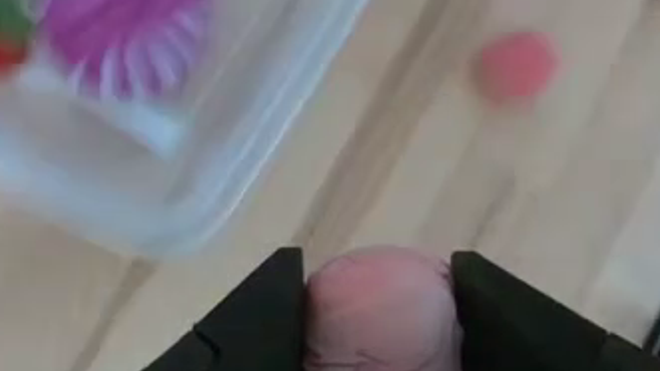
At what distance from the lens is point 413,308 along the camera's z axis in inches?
3.52

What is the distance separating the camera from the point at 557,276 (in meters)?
0.295

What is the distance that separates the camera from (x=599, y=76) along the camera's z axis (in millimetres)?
295

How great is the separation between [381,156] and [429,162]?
2.2 centimetres

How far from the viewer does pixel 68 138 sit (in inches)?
8.74

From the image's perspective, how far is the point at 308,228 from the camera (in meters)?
0.253

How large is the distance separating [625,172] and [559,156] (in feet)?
0.128

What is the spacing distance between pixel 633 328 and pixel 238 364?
29.5 centimetres

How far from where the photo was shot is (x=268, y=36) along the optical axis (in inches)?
9.49

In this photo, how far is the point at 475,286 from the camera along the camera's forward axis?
9.2cm

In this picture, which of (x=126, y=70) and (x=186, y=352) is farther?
(x=126, y=70)

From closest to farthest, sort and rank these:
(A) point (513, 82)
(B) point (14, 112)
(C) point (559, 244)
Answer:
(B) point (14, 112) → (A) point (513, 82) → (C) point (559, 244)

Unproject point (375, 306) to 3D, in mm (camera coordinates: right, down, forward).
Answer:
(6, 17, 89)

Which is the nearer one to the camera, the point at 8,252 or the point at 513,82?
the point at 8,252

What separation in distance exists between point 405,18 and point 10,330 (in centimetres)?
18.7

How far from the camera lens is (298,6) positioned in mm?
244

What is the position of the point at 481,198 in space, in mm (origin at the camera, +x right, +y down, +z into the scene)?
(65, 5, 278)

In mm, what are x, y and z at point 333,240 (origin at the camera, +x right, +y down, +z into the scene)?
(1, 22, 257)

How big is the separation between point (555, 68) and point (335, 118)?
0.106 metres

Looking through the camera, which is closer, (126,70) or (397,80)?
(126,70)

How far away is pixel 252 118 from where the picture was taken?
242mm

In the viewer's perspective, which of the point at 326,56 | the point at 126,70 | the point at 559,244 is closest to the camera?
the point at 126,70

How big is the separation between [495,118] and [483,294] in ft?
0.656
